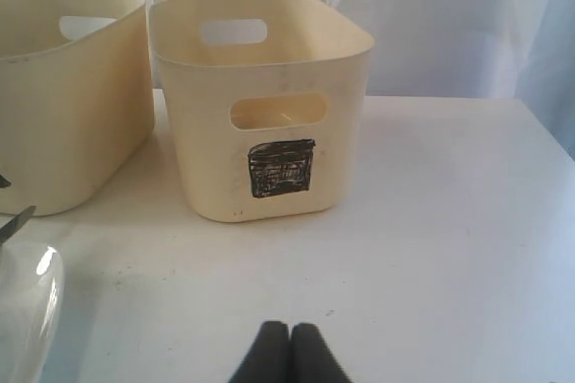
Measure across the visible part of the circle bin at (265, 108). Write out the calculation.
True size: about 15.4 cm
Edge pixels: (168, 110), (360, 110)
Size in pixels = 360 - 168 = 192 px
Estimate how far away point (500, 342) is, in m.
0.338
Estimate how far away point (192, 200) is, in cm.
45.8
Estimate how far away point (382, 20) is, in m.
0.714
